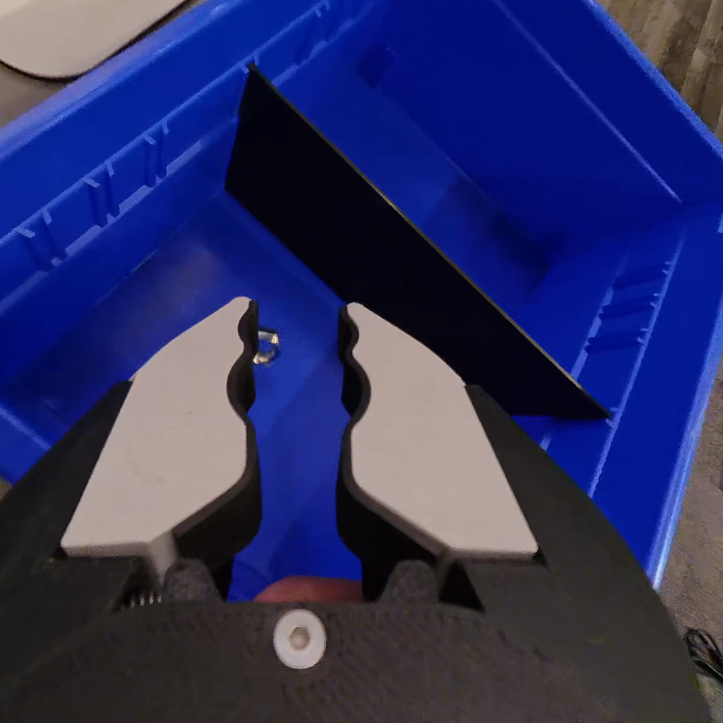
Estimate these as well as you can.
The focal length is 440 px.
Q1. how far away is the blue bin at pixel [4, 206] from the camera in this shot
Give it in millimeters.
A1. That's 93 millimetres.

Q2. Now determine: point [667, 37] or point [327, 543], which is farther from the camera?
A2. Point [667, 37] is deeper.

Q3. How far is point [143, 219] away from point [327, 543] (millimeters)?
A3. 163 millimetres or so.

